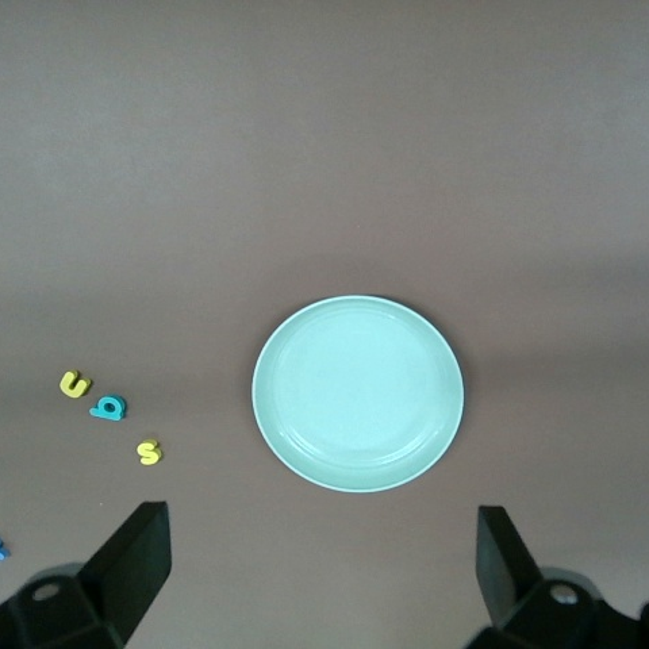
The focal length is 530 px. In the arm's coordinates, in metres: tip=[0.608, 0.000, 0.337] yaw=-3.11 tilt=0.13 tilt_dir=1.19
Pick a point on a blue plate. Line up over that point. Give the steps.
Blue plate: at (357, 391)
Where the gripper would land: (365, 309)
Gap right in the picture ≈ -0.009 m
Gap up in the picture ≈ -0.085 m
Picture right, in the arm's axes = (cos(yaw), sin(yaw)) = (cos(-3.11), sin(-3.11)) = (-1.000, -0.032)
Picture up, in the arm's axes = (-sin(yaw), cos(yaw)) = (0.032, -1.000)
Move = gap right × picture right + gap up × picture up = -0.009 × (-1.000, -0.032) + (-0.085) × (0.032, -1.000) = (0.006, 0.085) m
Target = tip + move = (0.608, 0.000) + (0.006, 0.085) = (0.614, 0.085) m
Length of the move = √(0.006² + 0.085²) = 0.085 m
Lined up to begin with (within 0.02 m)? 0.085 ≥ 0.02, so no
